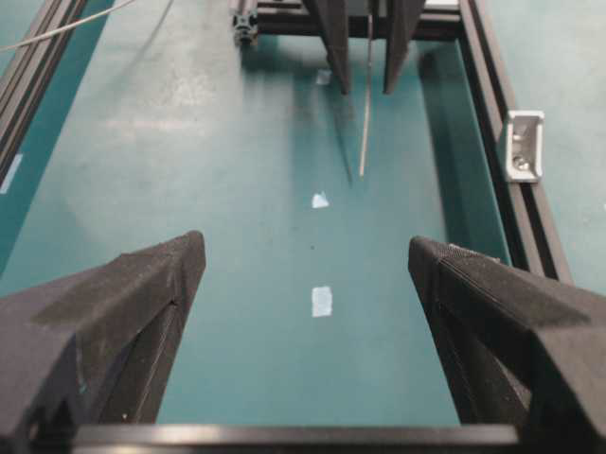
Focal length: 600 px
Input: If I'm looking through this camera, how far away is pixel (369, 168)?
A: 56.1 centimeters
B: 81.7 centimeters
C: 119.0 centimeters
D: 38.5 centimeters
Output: D
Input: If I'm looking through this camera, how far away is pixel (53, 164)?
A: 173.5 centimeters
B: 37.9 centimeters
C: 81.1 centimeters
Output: B
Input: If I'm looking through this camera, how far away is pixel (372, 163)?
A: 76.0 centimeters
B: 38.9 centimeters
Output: B
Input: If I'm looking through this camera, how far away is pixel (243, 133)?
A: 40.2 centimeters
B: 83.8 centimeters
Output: A
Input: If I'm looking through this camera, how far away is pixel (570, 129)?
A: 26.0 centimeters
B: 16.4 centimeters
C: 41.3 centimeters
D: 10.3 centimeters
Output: C
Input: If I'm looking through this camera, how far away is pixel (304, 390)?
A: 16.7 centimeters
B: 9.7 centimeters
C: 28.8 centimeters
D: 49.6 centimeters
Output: C
